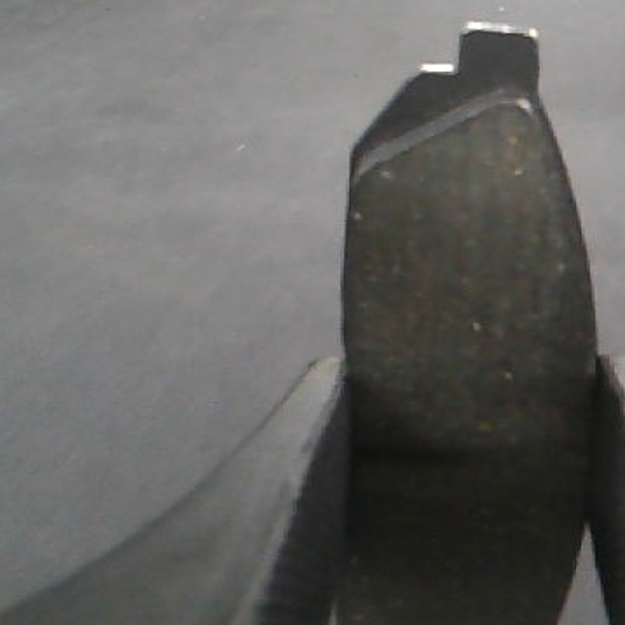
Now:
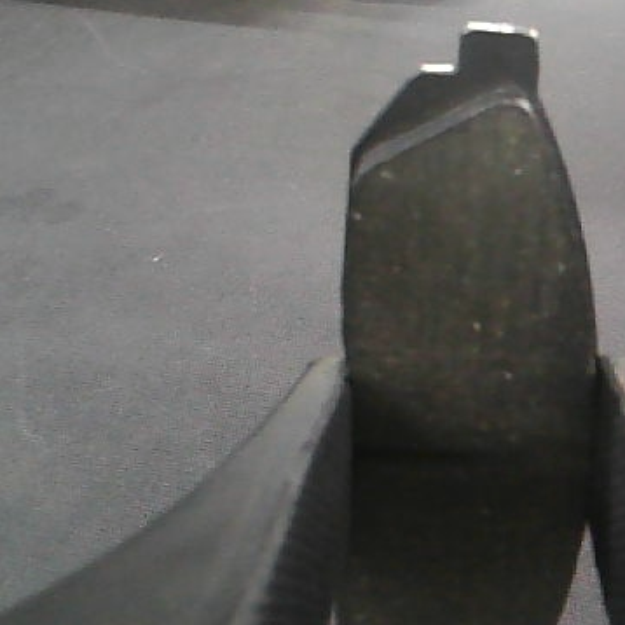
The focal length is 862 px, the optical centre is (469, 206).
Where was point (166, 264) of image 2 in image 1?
[249, 150]
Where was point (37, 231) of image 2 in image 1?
[139, 129]
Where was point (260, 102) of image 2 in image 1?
[305, 39]
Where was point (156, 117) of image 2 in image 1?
[219, 51]
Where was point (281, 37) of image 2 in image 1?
out of view
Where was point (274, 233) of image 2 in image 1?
[332, 130]
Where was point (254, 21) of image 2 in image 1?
out of view
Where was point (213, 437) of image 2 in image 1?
[307, 255]
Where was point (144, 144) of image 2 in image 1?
[213, 69]
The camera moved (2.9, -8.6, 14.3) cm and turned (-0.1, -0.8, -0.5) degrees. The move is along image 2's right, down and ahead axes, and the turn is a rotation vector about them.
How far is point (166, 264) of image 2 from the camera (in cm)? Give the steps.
In image 1: (249, 150)
Lens distortion: small
Without the rotation = (249, 150) rotated by (0.1, 0.8, 0.5) degrees = (262, 147)
Shift in y = 147 - 264 = -117 px
Pixels from centre = 147 - 206 = -59 px
Depth = (focal length × move down - pixels from centre × move ahead) / shift = (862 × (-8.6) - (-59) × 14.3) / (-117) = (-7413.2 - (-843.7)) / (-117) = -6569.5 / (-117) = 56.1 cm
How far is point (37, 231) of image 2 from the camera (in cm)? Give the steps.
In image 1: (139, 129)
Lens distortion: small
Without the rotation = (139, 129) rotated by (0.1, 0.8, 0.5) degrees = (153, 125)
Shift in x = 153 - 37 = 116 px
Pixels from centre = 153 - 469 = -316 px
Depth = (focal length × move right - pixels from centre × move ahead) / shift = (862 × 2.9 - (-316) × 14.3) / 116 = (2499.8 - (-4518.8)) / 116 = 7018.6 / 116 = 60.5 cm
